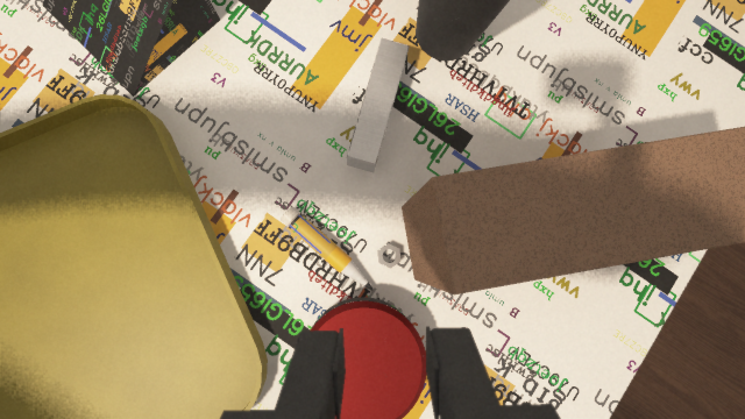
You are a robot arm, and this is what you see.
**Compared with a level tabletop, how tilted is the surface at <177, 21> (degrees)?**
90 deg

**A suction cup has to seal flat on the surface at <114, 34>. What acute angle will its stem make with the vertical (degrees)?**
36 deg

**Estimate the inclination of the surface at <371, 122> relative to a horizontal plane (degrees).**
0 deg

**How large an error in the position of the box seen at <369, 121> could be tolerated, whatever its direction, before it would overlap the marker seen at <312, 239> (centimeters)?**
5.1 cm

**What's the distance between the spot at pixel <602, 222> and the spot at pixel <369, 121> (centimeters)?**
16.5 cm

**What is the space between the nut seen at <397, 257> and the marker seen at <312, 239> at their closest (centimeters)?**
1.4 cm

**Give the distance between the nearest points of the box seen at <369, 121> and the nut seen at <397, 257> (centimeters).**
5.5 cm

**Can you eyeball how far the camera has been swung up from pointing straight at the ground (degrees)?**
7 deg

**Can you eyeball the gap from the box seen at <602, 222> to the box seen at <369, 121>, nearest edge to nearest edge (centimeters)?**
3.4 cm

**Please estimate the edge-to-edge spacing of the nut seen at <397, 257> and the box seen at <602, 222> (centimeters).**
0.8 cm

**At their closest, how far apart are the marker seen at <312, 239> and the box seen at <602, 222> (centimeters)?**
3.2 cm

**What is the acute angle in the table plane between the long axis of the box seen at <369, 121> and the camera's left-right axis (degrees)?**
75 deg

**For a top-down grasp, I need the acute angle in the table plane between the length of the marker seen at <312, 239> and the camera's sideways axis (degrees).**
41 deg

